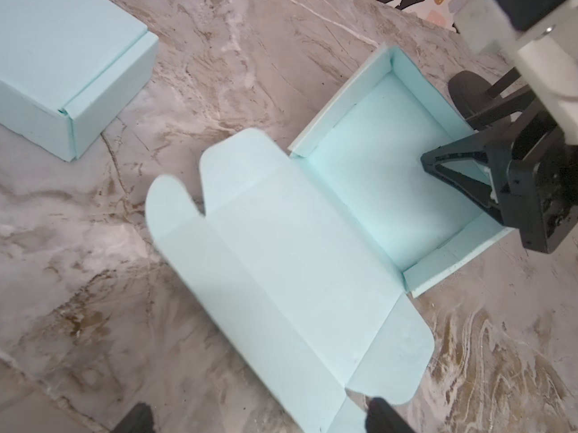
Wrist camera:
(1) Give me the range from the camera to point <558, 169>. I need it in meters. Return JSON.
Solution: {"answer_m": 0.19}
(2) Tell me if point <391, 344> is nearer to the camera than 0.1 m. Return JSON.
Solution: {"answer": false}
